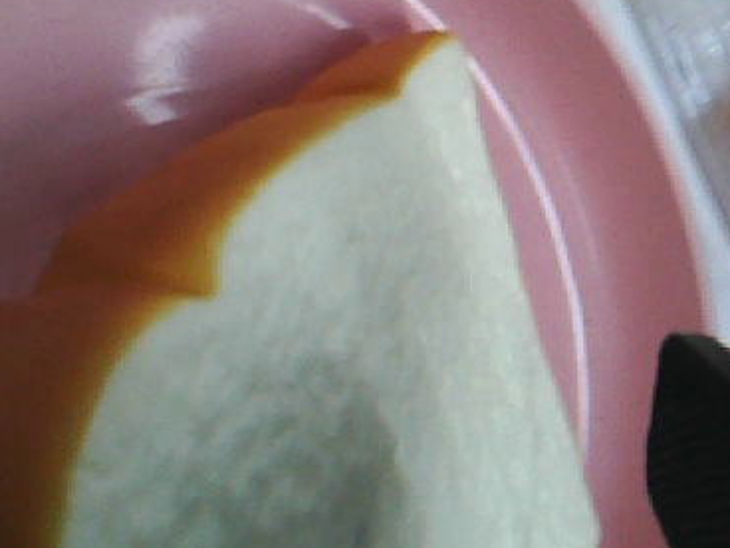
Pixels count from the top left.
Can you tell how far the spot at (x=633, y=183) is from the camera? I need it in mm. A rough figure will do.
203
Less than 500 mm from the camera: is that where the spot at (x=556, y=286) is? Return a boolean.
True
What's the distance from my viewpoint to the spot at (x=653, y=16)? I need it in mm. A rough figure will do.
246
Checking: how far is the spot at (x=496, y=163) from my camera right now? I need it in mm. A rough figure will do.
198
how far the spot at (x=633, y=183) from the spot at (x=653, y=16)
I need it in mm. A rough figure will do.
66
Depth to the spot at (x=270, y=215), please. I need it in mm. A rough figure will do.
106
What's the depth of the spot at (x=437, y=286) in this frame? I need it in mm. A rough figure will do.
133
